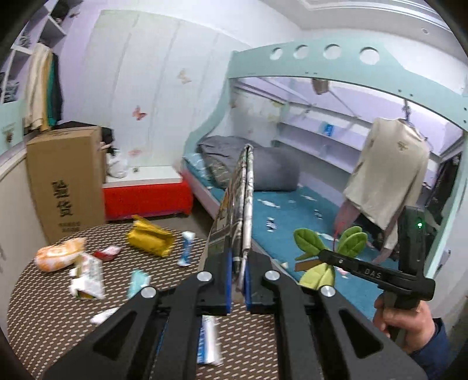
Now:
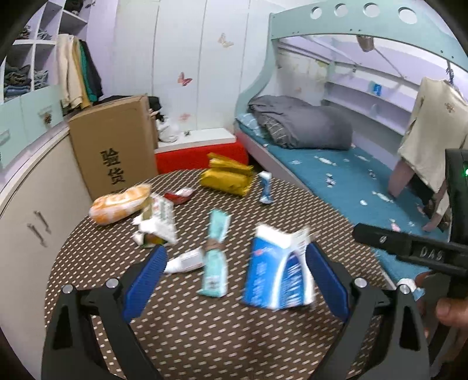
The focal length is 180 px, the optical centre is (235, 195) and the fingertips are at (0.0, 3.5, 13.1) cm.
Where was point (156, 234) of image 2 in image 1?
[84, 291]
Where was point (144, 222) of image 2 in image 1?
[75, 280]
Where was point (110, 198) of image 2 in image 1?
[51, 250]
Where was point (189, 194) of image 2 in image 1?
[116, 252]
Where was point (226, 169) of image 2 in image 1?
[148, 232]
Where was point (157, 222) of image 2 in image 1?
[86, 280]
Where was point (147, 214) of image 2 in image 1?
[79, 272]
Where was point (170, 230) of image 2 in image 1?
[97, 287]
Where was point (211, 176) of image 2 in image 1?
[134, 237]
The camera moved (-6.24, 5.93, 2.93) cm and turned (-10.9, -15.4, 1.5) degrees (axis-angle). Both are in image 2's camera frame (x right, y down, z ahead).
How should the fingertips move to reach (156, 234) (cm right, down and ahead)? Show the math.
Match in image 1: (84, 291)
Lens distortion: too large to triangulate
Estimated depth ≈ 22.1 cm
Right of the camera ≈ -10.6 cm
Down from the camera ≈ 5.3 cm
Offset = (right, down, depth) - fingertips = (-10.6, 5.3, 22.1) - (0.0, 3.5, 13.1) = (-10.6, 1.8, 9.0) cm
Between the fingers? no
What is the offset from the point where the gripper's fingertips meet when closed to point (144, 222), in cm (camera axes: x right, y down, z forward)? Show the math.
Match in image 1: (75, 280)
Lens distortion: too large to triangulate
Estimated depth ≈ 22.4 cm
Right of the camera ≈ -12.6 cm
Down from the camera ≈ 3.8 cm
Offset = (right, down, depth) - fingertips = (-12.6, 3.8, 22.4) - (0.0, 3.5, 13.1) = (-12.6, 0.3, 9.3) cm
Between the fingers? no
